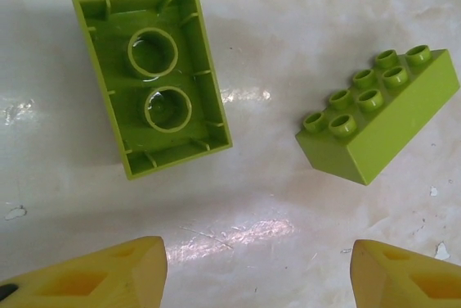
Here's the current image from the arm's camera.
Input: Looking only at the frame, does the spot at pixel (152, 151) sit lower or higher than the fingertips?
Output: higher
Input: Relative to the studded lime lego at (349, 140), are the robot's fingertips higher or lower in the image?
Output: lower
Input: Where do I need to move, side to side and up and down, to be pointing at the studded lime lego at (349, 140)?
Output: 1.2 in to the right, then 0.9 in up
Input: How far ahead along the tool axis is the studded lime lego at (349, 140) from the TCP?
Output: 1.2 in
